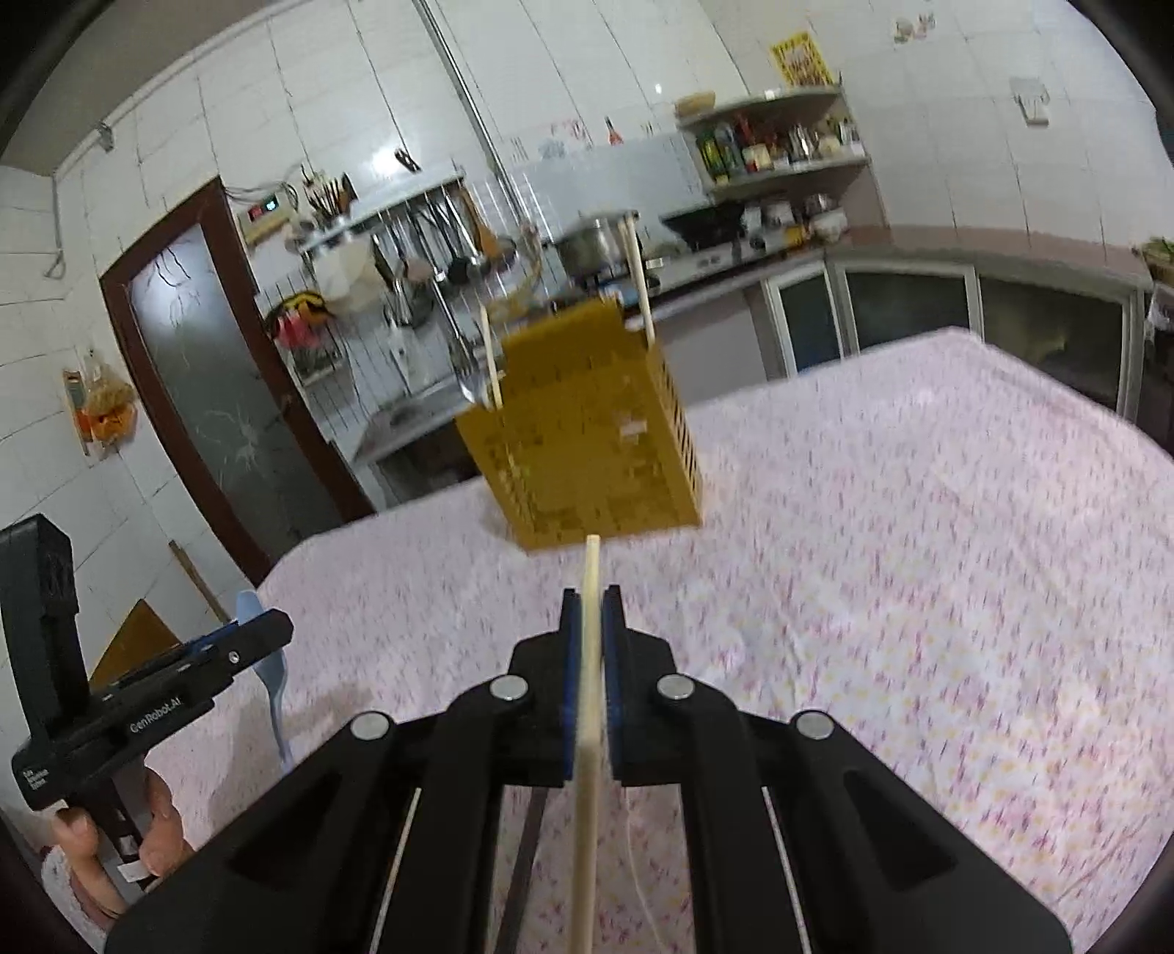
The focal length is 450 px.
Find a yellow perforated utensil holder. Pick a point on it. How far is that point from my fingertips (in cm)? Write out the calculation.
Where the fingertips would meet: at (592, 606), depth ≈ 12.9 cm
Yellow perforated utensil holder: at (585, 445), depth ≈ 31.0 cm
Ahead = object depth - fingertip depth = 31.0 - 12.9 = 18.1 cm
Right of the fingertips ≈ -0.4 cm
Down from the fingertips ≈ -6.1 cm
Straight-line distance = sqrt(ahead^2 + right^2 + down^2) = sqrt(18.1^2 + (-0.4)^2 + (-6.1)^2) = 19.1 cm
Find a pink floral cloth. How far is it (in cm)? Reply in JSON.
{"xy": [931, 551], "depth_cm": 20.3}
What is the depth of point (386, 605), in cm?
37.7
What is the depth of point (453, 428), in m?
1.052
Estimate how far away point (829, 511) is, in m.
0.271
